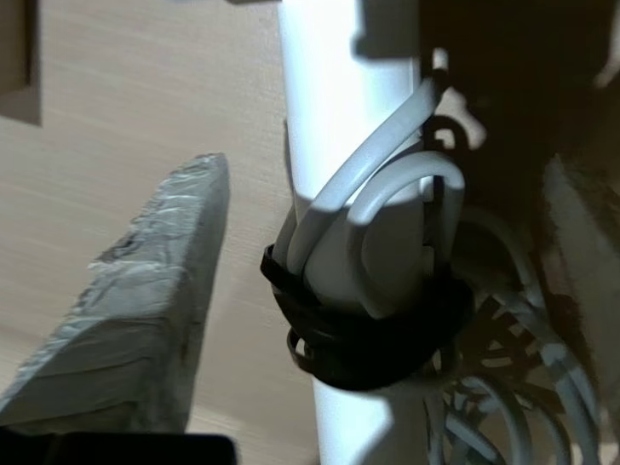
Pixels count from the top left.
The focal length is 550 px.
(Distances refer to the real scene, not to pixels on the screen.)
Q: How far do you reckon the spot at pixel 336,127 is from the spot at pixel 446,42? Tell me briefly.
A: About 6.7 centimetres, straight-line.
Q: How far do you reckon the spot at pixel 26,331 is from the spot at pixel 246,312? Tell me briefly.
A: About 9.8 centimetres, straight-line.
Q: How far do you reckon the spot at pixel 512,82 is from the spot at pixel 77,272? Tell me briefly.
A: About 17.2 centimetres, straight-line.
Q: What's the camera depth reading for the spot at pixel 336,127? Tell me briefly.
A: About 10.7 centimetres from the camera.
